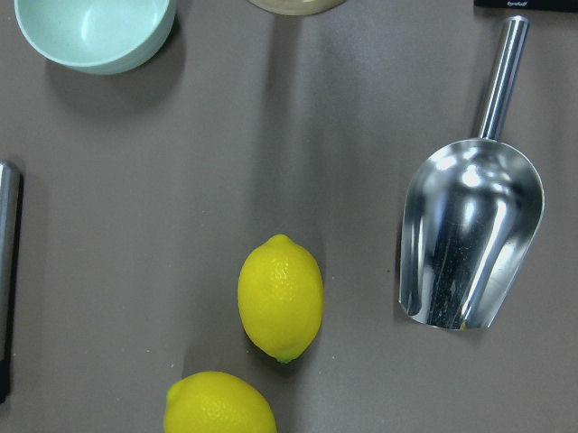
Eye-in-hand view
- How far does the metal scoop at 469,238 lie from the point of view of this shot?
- 31.8 centimetres
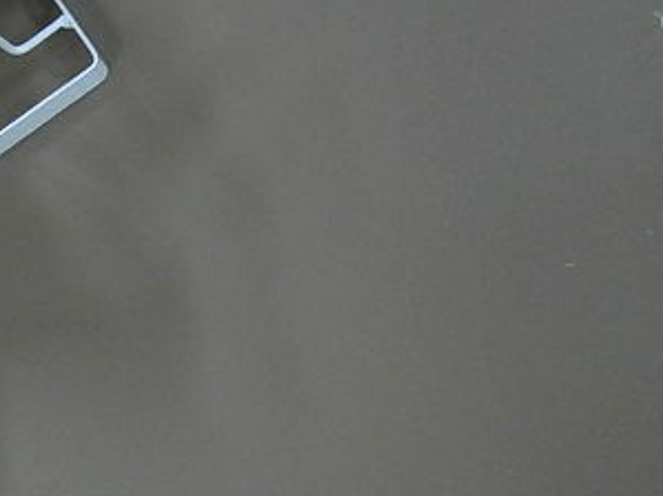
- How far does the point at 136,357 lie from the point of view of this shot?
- 40.2 centimetres
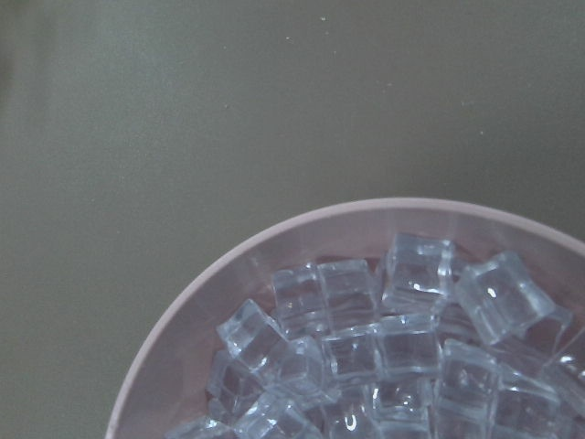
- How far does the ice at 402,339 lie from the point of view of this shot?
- 16.6 centimetres
